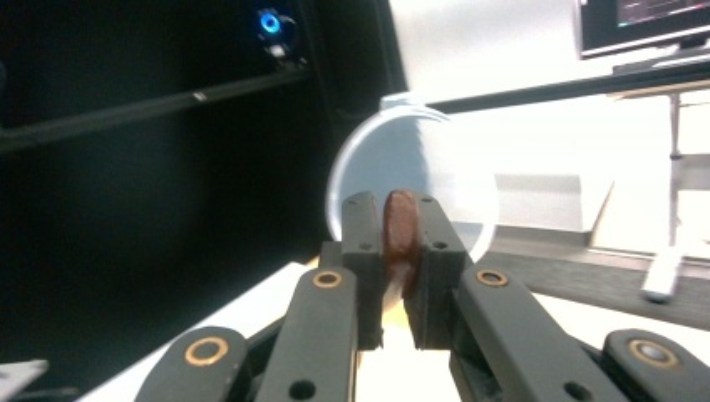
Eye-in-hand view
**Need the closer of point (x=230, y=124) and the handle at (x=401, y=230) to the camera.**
the handle at (x=401, y=230)

